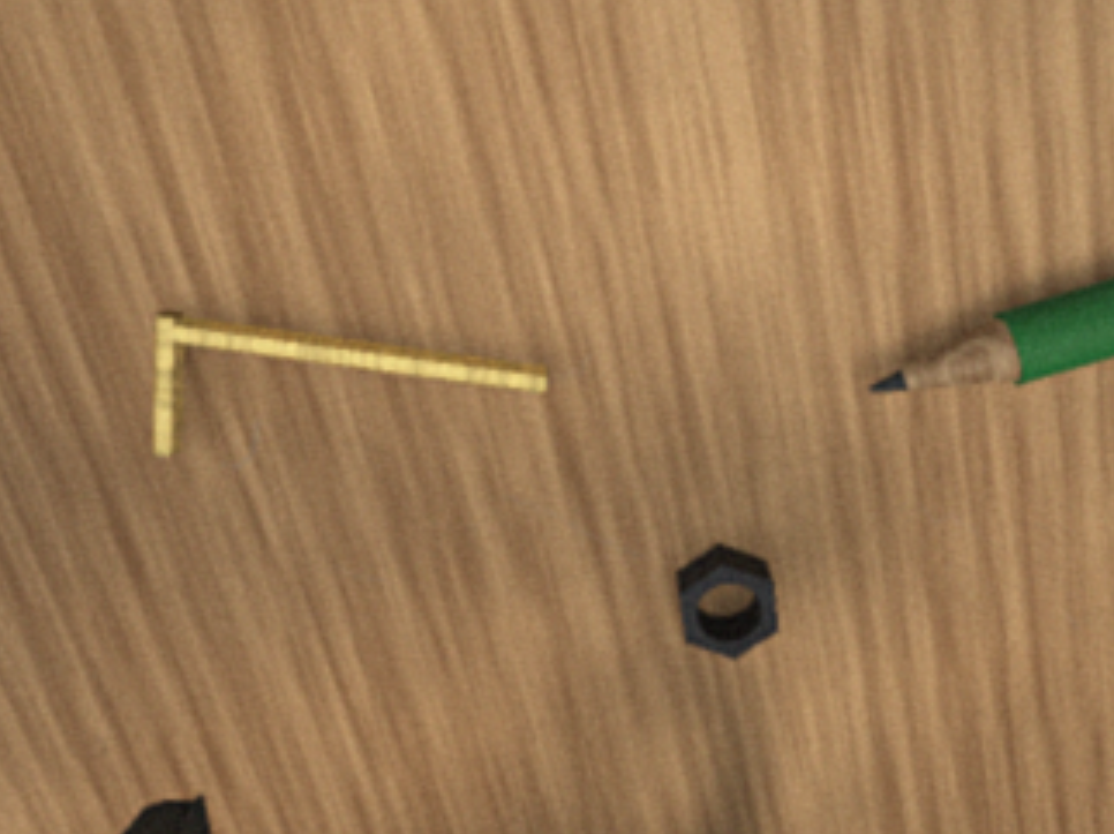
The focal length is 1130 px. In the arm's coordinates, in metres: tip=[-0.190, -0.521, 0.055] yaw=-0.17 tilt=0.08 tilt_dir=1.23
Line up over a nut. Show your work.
Nut: pixel (738, 624)
Going straight down, the gripper lands at: (675, 547)
Offset right in the image ≈ 0.009 m
Offset up in the image ≈ -0.011 m
Image right, in the arm's axes = (cos(yaw), sin(yaw)) = (cos(-0.17), sin(-0.17)) = (0.986, -0.169)
Image up, in the arm's axes = (-sin(yaw), cos(yaw)) = (0.169, 0.986)
Move = offset right · image right + offset up · image up = 0.009 · (0.986, -0.169) + (-0.011) · (0.169, 0.986) = (0.007, -0.012) m
Goal = tip + move = (-0.190, -0.521) + (0.007, -0.012) = (-0.183, -0.533) m
Distance to move = √(0.007² + (-0.012)²) = 0.014 m
Lined up to begin with (within 0.02 m)? 0.014 < 0.02, so yes
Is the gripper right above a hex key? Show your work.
Hex key: pixel (309, 351)
Going straight down, the gripper lands at: (675, 547)
Offset right in the image ≈ -0.047 m
Offset up in the image ≈ 0.030 m
Image right, in the arm's axes = (cos(yaw), sin(yaw)) = (cos(-0.17), sin(-0.17)) = (0.986, -0.169)
Image up, in the arm's axes = (-sin(yaw), cos(yaw)) = (0.169, 0.986)
Move = offset right · image right + offset up · image up = -0.047 · (0.986, -0.169) + 0.030 · (0.169, 0.986) = (-0.041, 0.038) m
Goal = tip + move = (-0.190, -0.521) + (-0.041, 0.038) = (-0.231, -0.483) m
Distance to move = √((-0.041)² + 0.038²) = 0.056 m
Lined up (within 0.02 m)? 0.056 ≥ 0.02, so no
